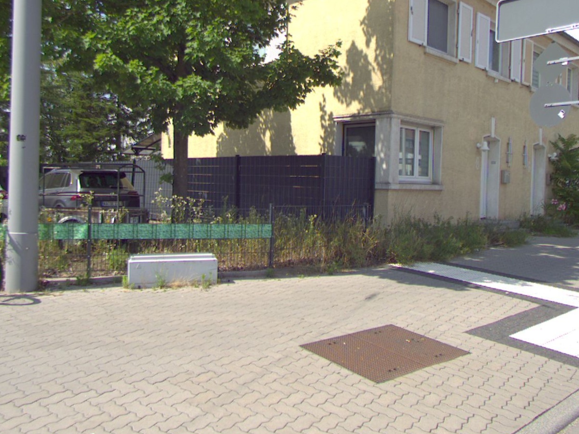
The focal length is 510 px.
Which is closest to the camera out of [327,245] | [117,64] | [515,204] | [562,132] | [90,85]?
[117,64]

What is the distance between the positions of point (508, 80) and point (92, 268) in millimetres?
12363

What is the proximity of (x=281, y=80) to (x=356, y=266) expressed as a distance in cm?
308

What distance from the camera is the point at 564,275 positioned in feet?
27.3

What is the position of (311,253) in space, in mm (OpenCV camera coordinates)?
(330, 535, 7908)

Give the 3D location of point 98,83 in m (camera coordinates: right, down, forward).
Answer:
(-3.47, -2.34, 9.02)

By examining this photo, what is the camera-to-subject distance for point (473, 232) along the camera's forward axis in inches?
410

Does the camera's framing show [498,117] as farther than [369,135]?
Yes

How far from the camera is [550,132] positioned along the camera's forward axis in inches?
663

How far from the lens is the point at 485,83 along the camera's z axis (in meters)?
13.4

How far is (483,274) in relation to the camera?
801 centimetres

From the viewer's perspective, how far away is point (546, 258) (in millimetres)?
9915

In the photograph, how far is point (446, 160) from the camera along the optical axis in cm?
1221

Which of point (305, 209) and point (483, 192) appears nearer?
point (305, 209)

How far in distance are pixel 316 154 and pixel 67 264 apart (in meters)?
4.94

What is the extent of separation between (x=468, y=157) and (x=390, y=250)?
5381 mm

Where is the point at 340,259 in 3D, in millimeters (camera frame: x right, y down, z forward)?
(772, 622, 8037)

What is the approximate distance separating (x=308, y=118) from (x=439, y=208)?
3.64 m

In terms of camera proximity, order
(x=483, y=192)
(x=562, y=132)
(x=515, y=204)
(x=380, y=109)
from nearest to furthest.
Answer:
(x=380, y=109), (x=483, y=192), (x=515, y=204), (x=562, y=132)

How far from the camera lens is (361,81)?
11.0 m

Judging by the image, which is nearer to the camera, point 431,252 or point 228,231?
point 228,231

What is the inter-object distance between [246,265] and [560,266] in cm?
557

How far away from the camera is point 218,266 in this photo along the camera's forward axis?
7330mm
